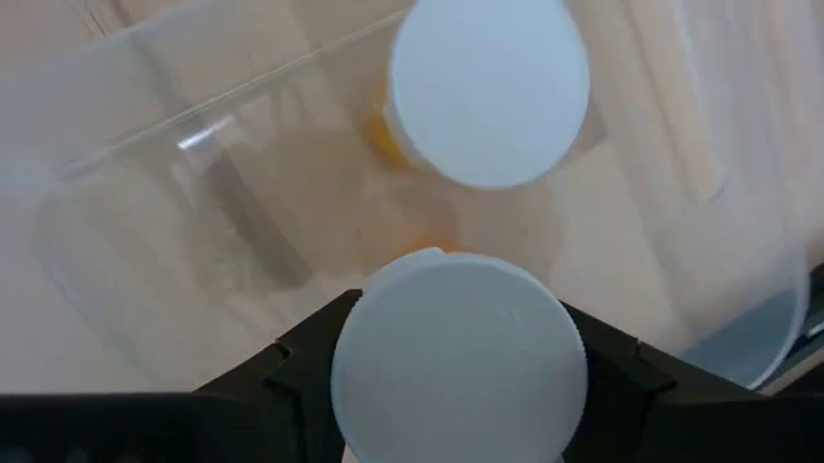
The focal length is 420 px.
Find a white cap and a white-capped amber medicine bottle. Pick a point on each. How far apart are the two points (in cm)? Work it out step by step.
White cap: at (385, 309), depth ≈ 6.7 cm
White-capped amber medicine bottle: at (458, 356), depth ≈ 6.8 cm
Offset in the image plane ≈ 1.4 cm
Depth offset = 6.8 - 6.7 = 0.1 cm
Total distance = √(offset in the image plane² + depth offset²) = √(1.4² + 0.1²) = 1.4 cm
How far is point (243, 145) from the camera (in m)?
0.145
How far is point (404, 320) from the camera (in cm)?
6.7
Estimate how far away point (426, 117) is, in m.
0.083
